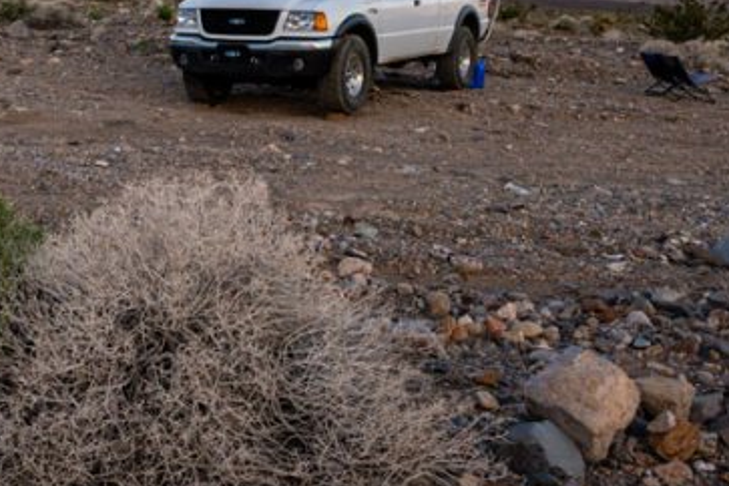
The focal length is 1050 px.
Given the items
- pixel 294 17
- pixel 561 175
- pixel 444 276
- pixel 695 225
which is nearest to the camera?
pixel 444 276

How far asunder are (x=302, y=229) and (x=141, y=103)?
17.1ft

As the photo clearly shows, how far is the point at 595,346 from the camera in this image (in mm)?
4755

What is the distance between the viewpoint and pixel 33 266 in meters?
3.63

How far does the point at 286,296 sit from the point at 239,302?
170mm

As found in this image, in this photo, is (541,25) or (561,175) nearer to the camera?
(561,175)

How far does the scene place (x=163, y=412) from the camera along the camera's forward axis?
3151mm

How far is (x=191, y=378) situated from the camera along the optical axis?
10.3ft

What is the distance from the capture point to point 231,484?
319 centimetres

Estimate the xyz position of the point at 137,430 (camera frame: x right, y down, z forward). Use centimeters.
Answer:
(-69, 56, 319)

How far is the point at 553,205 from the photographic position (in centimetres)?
732

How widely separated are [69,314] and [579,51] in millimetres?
16665

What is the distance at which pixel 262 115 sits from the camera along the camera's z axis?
1066cm

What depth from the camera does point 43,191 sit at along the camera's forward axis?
21.4ft

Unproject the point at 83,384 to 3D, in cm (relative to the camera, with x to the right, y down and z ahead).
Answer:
(-88, 44, 328)

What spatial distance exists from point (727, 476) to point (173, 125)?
678cm

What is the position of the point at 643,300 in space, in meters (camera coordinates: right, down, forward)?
(1.29, 0.25, 5.32)

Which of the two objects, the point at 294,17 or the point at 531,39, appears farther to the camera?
the point at 531,39

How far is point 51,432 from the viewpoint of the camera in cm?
316

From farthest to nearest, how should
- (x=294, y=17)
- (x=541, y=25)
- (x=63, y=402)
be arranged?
1. (x=541, y=25)
2. (x=294, y=17)
3. (x=63, y=402)

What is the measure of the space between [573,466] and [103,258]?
1682 millimetres

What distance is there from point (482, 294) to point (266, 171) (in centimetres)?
300

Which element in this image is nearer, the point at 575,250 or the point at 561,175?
the point at 575,250
